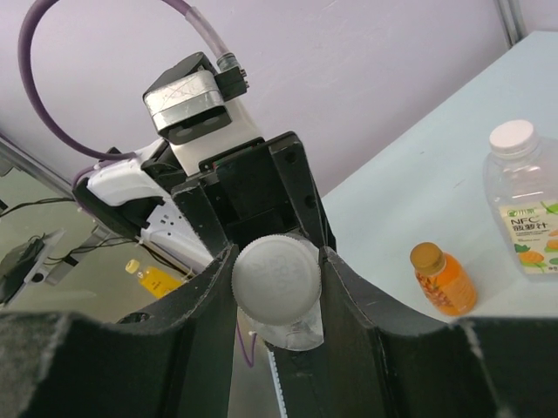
<question>Seen from the camera, does the large bottle @ (521, 161) have to move closer or farther to get over to the small round white plastic cap @ (275, 272)?
a) farther
b) closer</question>
<answer>b</answer>
<question>To be at the small slim bottle @ (448, 287), must the small round white plastic cap @ (275, 272) go farther from the camera or closer to it?
a) farther
b) closer</question>
<answer>a</answer>
<question>Left or right: which way does the small round white plastic cap @ (275, 272) travel to reach the large bottle @ (521, 161) in this shot?
a) left
b) right</question>
<answer>b</answer>
<question>To put the small round white plastic cap @ (275, 272) where the small slim bottle @ (448, 287) is, should it go right or left in the photo?
a) right
b) left</question>
<answer>a</answer>
